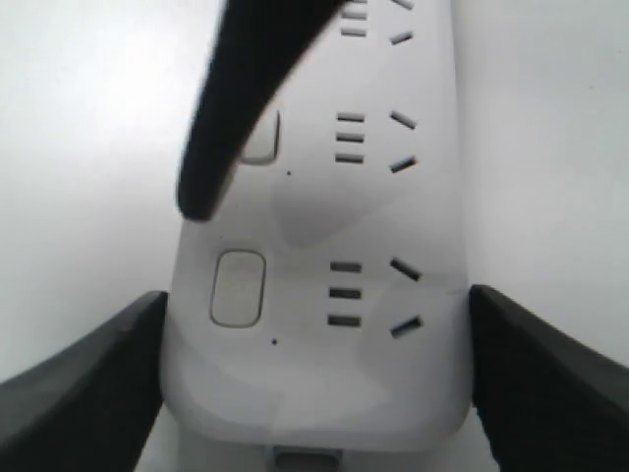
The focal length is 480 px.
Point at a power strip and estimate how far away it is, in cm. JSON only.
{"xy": [352, 359], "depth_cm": 10.6}
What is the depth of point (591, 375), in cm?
7.9
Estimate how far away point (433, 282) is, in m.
0.11
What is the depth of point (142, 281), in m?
0.14
